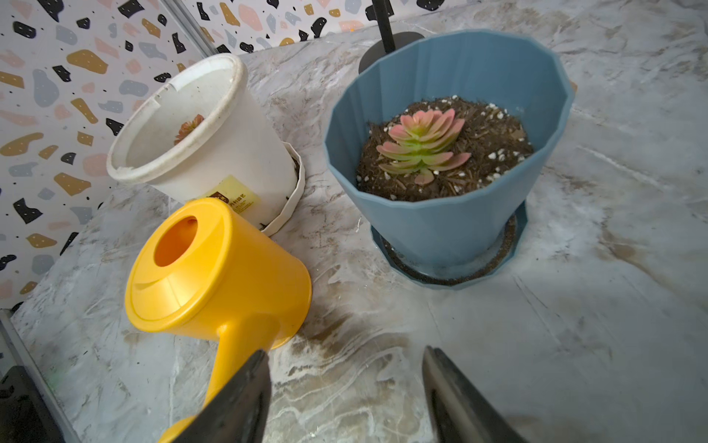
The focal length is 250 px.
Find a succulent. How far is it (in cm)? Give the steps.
Position in the image: (426, 133)
Endpoints: (416, 112), (429, 183)
Size in pixels = √((429 − 416)² + (183 − 112)²) = 72 px
Actual size ≈ 4.8 cm
Depth = focal length × actual size / size in pixels = 250 × 4.8 / 72 = 16.7 cm
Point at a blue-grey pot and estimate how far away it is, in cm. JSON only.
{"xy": [497, 68], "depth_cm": 17.0}
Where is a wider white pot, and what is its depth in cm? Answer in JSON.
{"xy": [232, 162], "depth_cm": 24.7}
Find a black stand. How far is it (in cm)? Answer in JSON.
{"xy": [392, 40], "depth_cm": 36.9}
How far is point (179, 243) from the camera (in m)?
0.198
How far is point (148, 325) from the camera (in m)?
0.156
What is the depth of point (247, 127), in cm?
25.1
